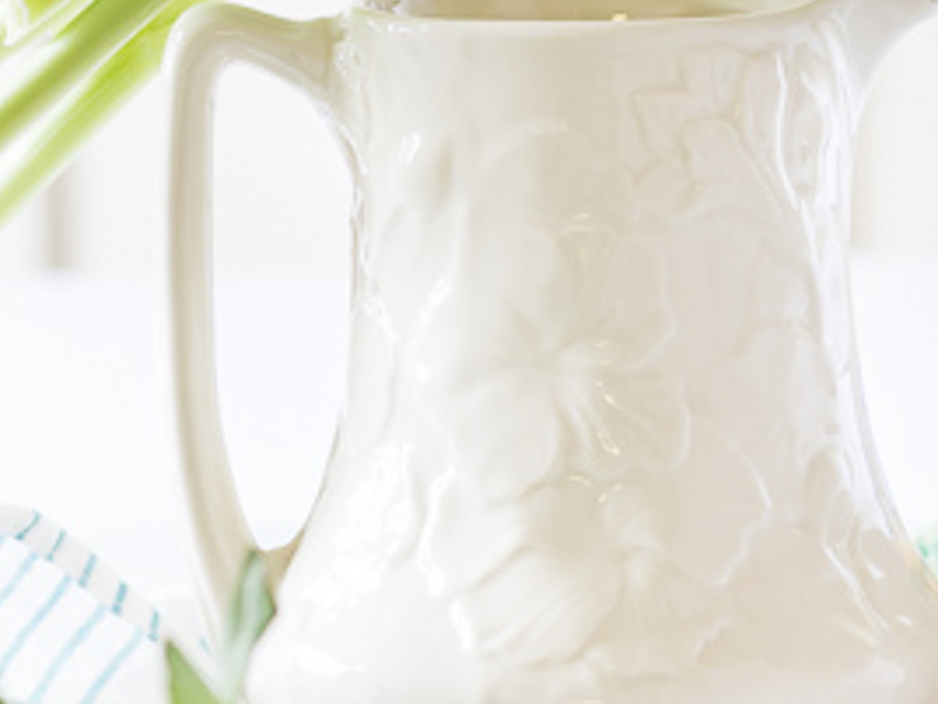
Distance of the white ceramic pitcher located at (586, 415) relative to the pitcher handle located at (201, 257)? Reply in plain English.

Close to 10.6 centimeters.

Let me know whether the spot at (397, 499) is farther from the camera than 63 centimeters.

yes

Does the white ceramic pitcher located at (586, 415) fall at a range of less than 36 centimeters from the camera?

no

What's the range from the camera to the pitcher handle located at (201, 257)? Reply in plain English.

It's about 91.1 centimeters away.

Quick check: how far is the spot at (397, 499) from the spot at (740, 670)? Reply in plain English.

Estimated: 8.5 centimeters.

